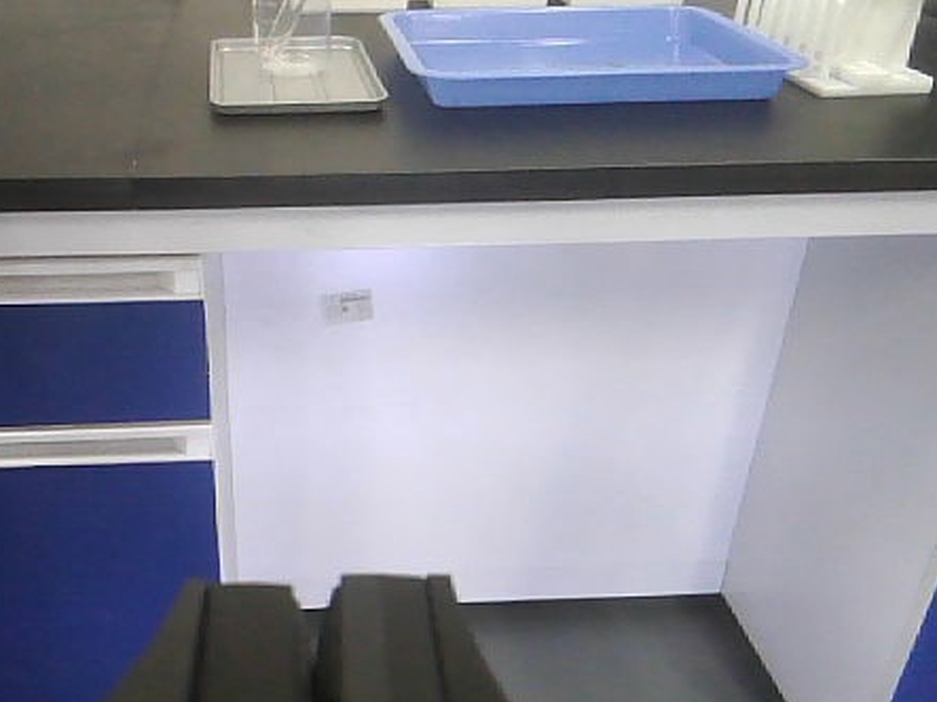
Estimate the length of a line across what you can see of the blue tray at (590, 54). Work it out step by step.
Physical size ≈ 33.2 cm
Endpoints: (403, 58), (792, 51)
Size in pixels = √((792 - 403)² + (58 - 51)²) = 389 px
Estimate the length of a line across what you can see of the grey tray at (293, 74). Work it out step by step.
Physical size ≈ 14.5 cm
Endpoints: (210, 77), (374, 73)
Size in pixels = √((374 - 210)² + (77 - 73)²) = 164 px
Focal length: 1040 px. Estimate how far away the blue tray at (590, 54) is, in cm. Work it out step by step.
Depth = focal length · physical size / size in pixels = 1040 · 33.2 / 389 = 88.8 cm
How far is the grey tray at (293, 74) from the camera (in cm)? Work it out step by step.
Depth = focal length · physical size / size in pixels = 1040 · 14.5 / 164 = 92.0 cm
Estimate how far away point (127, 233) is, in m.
0.732
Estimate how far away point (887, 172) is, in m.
0.741
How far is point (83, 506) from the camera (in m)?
0.846
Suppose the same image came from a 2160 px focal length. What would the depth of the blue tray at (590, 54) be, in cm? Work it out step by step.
Depth = focal length · physical size / size in pixels = 2160 · 33.2 / 389 = 184.3 cm
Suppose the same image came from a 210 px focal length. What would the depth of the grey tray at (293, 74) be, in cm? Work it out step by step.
Depth = focal length · physical size / size in pixels = 210 · 14.5 / 164 = 18.6 cm
